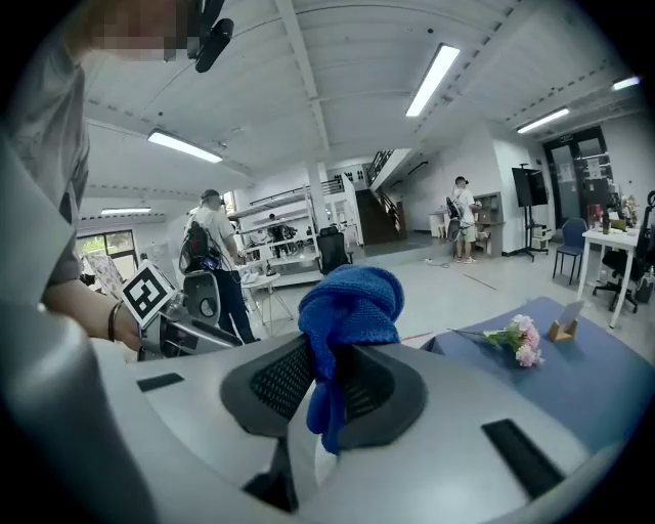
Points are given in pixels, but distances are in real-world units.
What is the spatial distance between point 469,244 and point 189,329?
3548mm

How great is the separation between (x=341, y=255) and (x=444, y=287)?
5.602 ft

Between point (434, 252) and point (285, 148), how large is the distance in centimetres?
380.7

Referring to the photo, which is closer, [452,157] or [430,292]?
[430,292]

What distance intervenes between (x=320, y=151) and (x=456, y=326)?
3.663 m

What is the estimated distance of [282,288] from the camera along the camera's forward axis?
3281 mm

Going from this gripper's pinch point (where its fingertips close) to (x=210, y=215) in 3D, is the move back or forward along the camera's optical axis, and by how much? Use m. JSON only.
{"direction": "forward", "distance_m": 0.987}

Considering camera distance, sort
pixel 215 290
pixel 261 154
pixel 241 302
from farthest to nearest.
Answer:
pixel 261 154 → pixel 241 302 → pixel 215 290

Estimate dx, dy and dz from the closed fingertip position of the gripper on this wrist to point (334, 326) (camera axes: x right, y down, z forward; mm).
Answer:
(11, -10, -14)

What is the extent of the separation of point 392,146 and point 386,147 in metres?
0.135

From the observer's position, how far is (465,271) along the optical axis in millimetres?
2042

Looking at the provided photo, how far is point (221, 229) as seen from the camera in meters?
1.144

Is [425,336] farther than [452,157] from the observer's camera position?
No

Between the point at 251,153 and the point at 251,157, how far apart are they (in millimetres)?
146

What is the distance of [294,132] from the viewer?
7.271ft

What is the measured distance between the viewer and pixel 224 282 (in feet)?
3.929

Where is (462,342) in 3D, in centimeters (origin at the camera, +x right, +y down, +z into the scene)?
(40.3, 25.2, 34.5)

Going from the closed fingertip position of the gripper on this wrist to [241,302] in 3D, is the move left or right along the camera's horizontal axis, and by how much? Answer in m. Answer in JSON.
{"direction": "left", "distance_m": 0.804}

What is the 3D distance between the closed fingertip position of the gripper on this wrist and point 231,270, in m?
1.394

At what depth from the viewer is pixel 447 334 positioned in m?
0.398

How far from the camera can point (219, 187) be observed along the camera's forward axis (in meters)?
3.341

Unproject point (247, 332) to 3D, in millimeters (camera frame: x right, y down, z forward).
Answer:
(-773, 713, 1319)

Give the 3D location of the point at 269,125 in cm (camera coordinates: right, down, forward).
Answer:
(-89.0, -205.1, 188.1)

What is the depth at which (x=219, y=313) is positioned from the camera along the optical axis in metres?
1.060

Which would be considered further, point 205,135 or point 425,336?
point 205,135

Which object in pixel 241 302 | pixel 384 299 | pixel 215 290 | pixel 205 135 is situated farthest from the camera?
pixel 205 135

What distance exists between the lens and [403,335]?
48.98 inches
